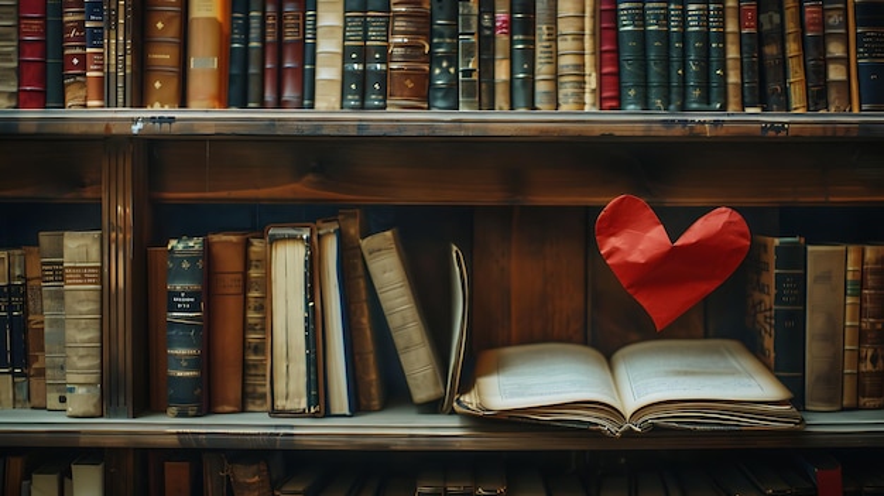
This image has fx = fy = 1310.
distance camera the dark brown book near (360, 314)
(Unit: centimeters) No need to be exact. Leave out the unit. 159
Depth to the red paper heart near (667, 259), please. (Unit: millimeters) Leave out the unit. 1534
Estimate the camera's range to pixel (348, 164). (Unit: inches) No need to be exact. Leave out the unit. 64
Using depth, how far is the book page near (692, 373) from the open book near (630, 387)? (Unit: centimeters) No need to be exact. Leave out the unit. 8
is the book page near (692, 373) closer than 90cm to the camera no
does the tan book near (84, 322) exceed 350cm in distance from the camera no
